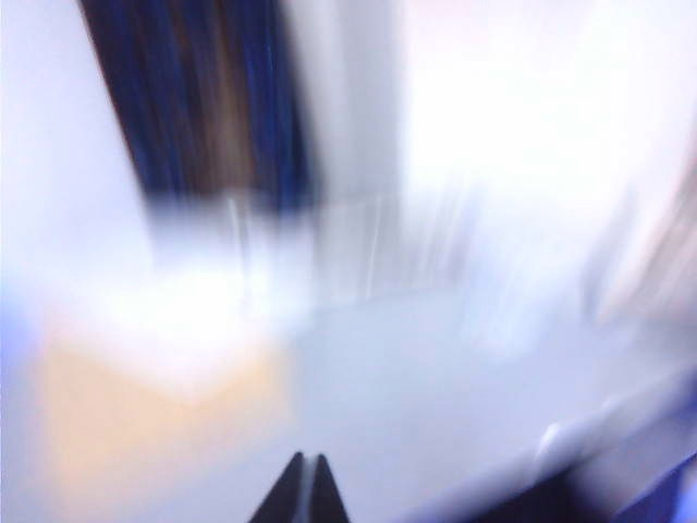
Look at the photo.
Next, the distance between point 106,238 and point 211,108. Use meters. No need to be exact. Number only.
0.25
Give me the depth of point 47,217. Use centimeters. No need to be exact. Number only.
66
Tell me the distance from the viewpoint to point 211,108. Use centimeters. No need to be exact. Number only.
60
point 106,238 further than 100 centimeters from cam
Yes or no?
No.
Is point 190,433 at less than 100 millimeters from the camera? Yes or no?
No.
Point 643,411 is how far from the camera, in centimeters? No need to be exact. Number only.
28
